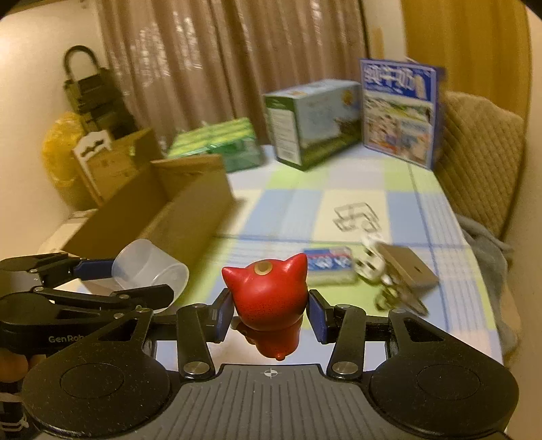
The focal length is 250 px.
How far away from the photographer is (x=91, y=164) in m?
1.20

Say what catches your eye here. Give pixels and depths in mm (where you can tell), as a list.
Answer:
- green carton [312,122]: 590 mm
- red cat figurine [269,301]: 121 mm
- clear bracket [357,217]
- padded chair [478,152]: 565 mm
- blue-and-white packet [330,267]: 366 mm
- white plug [371,264]: 357 mm

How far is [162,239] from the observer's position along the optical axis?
0.36 meters

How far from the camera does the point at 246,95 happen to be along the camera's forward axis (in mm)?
1438

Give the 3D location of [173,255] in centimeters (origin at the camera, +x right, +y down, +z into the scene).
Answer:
(-15.7, 3.5, 39.5)

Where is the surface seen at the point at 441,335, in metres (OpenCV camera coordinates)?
(0.056, 0.033, 0.064)

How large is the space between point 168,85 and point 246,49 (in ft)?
2.09

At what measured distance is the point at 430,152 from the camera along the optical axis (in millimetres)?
538

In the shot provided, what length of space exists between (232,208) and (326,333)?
514 mm

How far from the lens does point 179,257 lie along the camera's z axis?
0.41 metres

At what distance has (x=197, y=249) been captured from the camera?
0.46 m

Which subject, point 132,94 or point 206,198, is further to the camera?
point 132,94

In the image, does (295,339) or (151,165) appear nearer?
(295,339)

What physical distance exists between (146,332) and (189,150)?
688 millimetres

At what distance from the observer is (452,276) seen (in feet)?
1.09

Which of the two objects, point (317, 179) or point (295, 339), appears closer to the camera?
point (295, 339)

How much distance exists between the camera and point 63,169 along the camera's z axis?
3.899 ft

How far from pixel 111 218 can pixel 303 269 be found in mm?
506
